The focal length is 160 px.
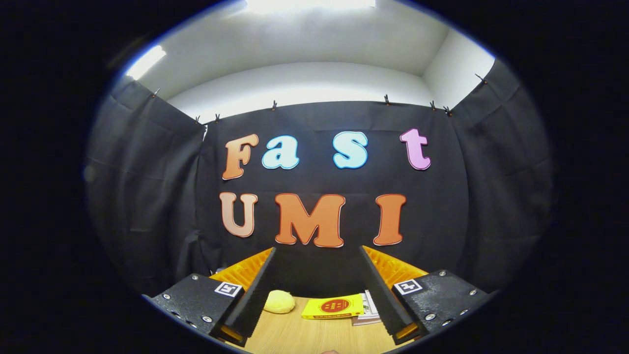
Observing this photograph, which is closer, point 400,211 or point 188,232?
point 400,211

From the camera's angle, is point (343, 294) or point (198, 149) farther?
point (198, 149)

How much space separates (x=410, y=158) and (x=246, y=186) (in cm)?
101.7

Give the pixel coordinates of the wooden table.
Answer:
(304,334)

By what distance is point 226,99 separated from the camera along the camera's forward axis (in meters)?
1.64

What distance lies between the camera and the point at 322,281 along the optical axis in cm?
74.2

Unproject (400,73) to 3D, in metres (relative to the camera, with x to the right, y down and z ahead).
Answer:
(1.128, -1.761, 1.500)

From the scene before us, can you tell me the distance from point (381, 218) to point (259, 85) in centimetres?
219.3

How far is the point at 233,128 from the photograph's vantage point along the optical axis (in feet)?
3.83

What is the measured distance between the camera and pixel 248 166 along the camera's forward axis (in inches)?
39.33

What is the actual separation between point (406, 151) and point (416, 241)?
1.914 ft

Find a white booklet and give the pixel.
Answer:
[369, 315]

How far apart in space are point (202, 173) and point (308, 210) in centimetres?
99.3

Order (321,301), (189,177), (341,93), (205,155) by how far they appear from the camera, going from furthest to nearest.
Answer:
(341,93), (205,155), (189,177), (321,301)

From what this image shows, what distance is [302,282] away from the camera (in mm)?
758

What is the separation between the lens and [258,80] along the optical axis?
5.528ft

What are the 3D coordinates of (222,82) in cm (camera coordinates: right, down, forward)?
(-160.0, -191.2, 178.7)

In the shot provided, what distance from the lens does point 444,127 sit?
77.0 cm

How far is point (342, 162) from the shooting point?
87.4 centimetres
